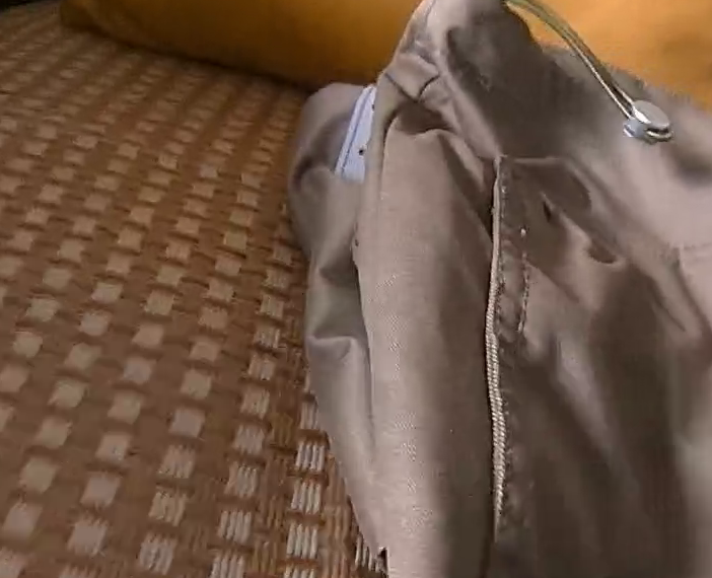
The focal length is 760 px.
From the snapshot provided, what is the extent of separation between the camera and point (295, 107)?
0.37 m

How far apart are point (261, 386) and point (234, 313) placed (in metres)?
0.03

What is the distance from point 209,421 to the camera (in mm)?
199

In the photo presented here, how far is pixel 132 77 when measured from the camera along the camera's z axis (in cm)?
34.3

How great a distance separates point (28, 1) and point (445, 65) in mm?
386

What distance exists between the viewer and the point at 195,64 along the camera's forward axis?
14.87 inches

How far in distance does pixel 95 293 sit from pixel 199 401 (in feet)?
0.17

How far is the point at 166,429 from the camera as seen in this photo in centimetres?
19.3

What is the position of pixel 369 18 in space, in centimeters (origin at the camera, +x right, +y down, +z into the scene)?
(0.2, -13.7, 36.7)

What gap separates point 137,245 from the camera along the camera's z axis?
0.25 metres

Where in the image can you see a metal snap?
[647,126]

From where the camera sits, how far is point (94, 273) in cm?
23.0

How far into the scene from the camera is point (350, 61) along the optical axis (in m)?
0.38

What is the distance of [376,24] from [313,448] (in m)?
0.24

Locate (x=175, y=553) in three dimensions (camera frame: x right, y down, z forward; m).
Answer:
(-0.044, 0.060, 0.167)
